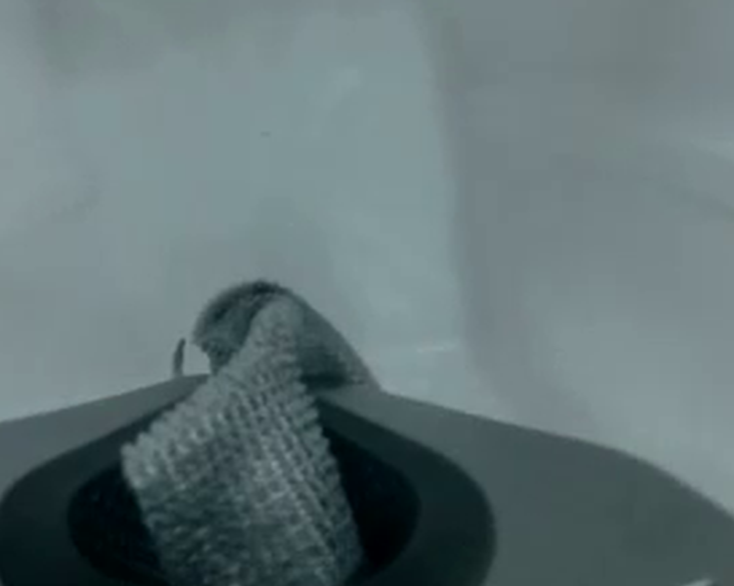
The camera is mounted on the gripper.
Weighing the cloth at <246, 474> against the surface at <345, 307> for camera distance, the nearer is the cloth at <246, 474>.
